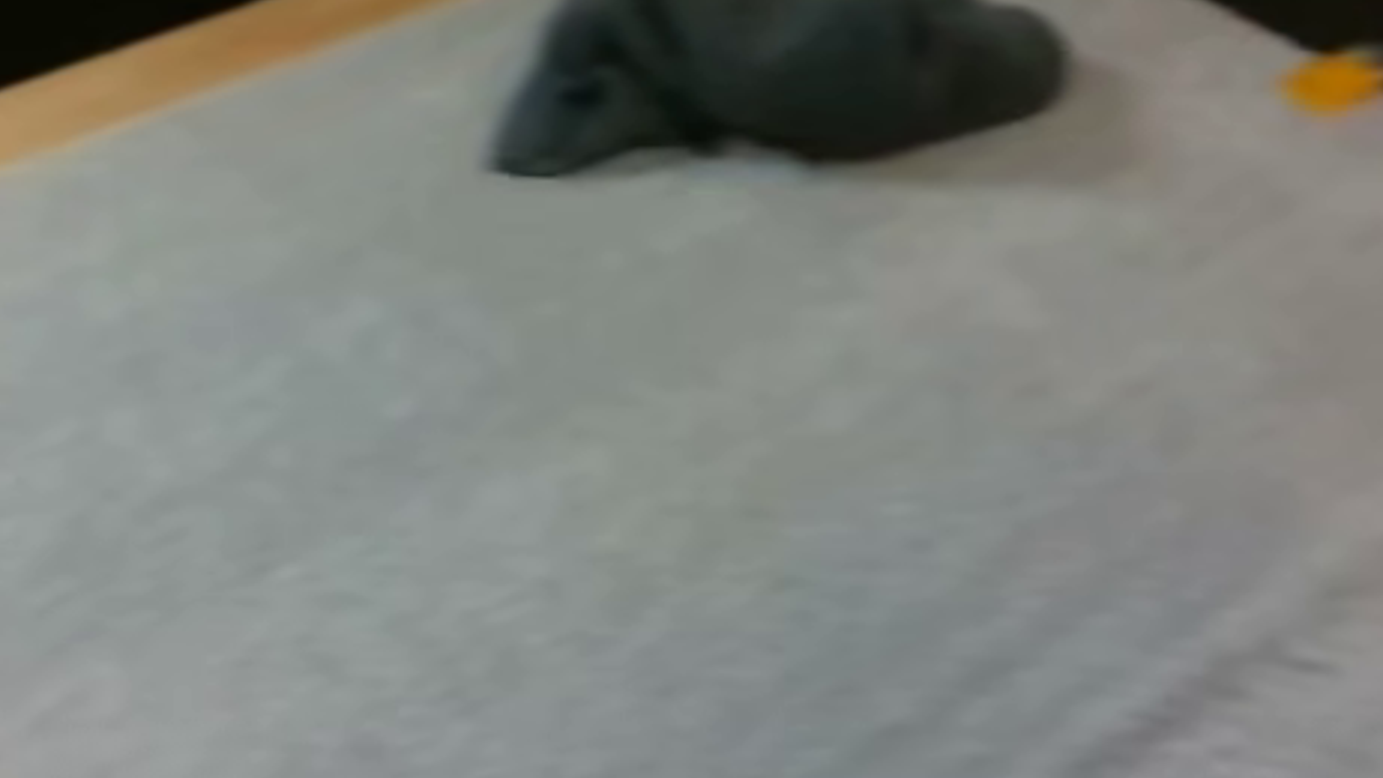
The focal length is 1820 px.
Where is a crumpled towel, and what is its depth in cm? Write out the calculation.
Location: (779, 37)
Endpoints: (532, 60), (1058, 34)
Size in pixels = √((1058 - 532)² + (60 - 34)²) = 527 px
True size ≈ 20.3 cm
Distance = focal length × true size / size in pixels = 1820 × 20.3 / 527 = 70.1 cm
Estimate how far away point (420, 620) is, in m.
0.515
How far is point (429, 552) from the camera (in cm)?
53.4
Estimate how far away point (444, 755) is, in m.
0.482
